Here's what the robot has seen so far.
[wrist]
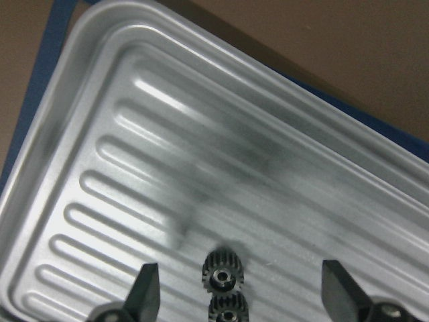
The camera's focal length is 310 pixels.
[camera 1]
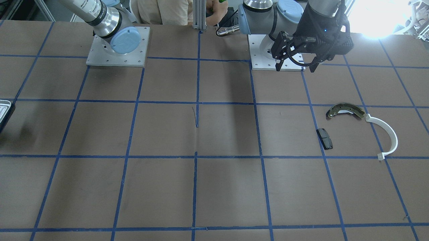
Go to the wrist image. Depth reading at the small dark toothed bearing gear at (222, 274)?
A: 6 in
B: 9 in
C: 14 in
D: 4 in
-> A
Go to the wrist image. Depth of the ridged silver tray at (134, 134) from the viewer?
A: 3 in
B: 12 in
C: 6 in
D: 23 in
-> C
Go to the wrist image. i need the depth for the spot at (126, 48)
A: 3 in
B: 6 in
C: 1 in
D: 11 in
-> B
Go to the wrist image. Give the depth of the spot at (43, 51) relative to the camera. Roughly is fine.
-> 6 in
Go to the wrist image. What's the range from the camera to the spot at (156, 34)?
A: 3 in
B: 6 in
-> B
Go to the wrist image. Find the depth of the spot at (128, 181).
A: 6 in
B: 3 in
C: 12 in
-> A
